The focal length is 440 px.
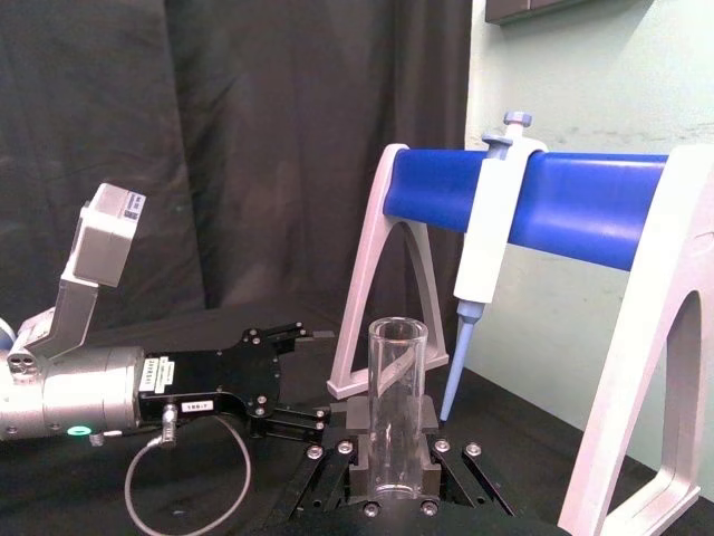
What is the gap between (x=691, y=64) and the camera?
55.3cm

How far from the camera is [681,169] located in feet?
0.77

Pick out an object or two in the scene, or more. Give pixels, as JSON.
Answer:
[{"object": "test tube", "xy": [397, 390]}]

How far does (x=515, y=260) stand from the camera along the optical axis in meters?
0.83

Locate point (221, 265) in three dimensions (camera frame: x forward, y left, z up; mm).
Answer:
(750, 230, 6)

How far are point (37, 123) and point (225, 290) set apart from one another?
357 millimetres

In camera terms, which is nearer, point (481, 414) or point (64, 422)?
point (64, 422)

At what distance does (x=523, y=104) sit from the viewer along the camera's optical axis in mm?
753

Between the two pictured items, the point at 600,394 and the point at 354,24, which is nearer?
the point at 600,394

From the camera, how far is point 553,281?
0.78m

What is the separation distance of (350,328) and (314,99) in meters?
0.43

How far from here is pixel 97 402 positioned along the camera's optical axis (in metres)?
0.28

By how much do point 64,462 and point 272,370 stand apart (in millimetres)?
235

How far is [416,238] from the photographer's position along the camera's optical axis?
0.51 meters

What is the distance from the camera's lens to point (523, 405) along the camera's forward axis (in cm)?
49.2

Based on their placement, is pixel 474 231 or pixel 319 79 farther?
pixel 319 79

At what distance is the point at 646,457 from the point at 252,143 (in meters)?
0.81

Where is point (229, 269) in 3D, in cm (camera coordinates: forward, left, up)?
(76.0, 22.0, -0.1)
